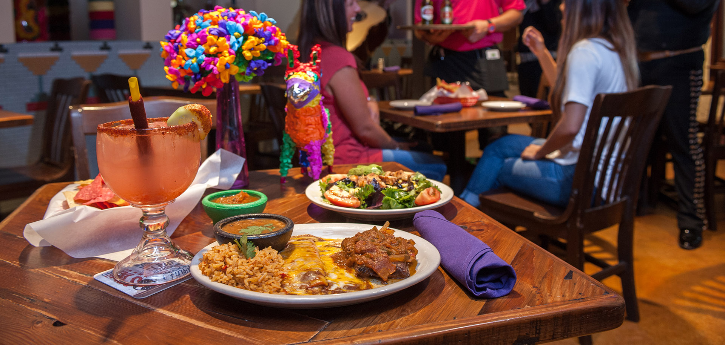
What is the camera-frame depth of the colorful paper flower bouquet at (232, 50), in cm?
117.6
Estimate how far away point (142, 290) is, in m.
0.743
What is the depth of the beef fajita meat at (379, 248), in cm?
76.0
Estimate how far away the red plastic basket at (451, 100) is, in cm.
286.7
